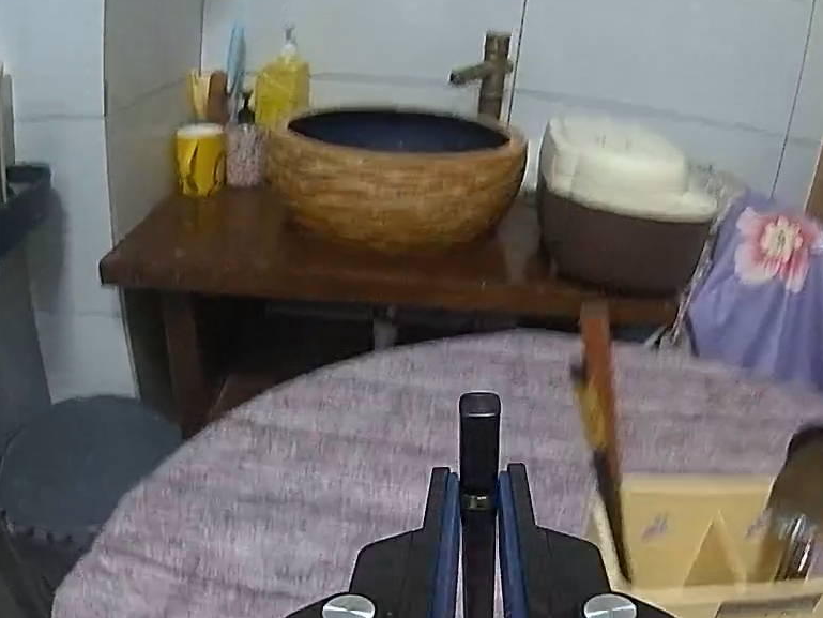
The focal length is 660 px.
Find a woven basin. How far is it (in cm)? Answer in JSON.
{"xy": [396, 171], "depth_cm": 78.7}
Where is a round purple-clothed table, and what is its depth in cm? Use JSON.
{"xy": [262, 519], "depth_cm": 43.5}
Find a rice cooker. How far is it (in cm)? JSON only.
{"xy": [622, 210], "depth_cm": 76.9}
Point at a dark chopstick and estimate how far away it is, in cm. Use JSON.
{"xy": [479, 445], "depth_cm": 12.0}
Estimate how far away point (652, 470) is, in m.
0.535
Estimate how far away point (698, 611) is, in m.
0.241
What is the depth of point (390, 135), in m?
1.079
